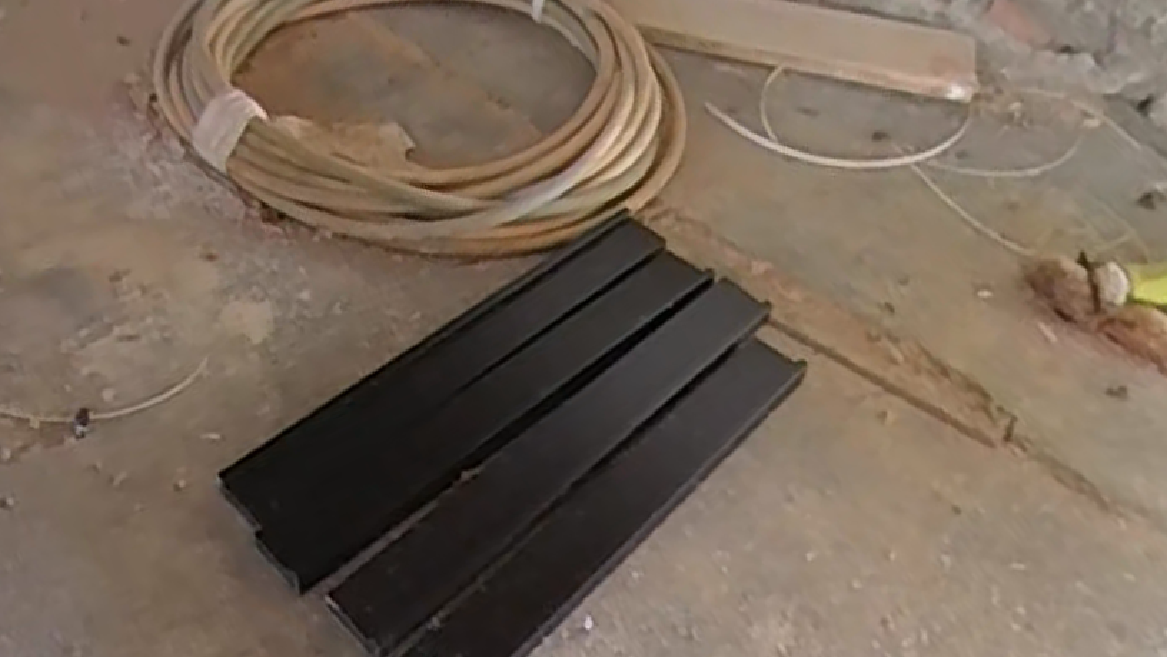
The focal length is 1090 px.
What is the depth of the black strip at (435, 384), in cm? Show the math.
Opposite edges: (233, 502), (644, 226)
True size ≈ 35.4 cm
Apparent size = √((644 − 233)² + (502 − 226)²) = 495 px
Depth = focal length × true size ÷ apparent size = 1090 × 35.4 ÷ 495 = 78.0 cm
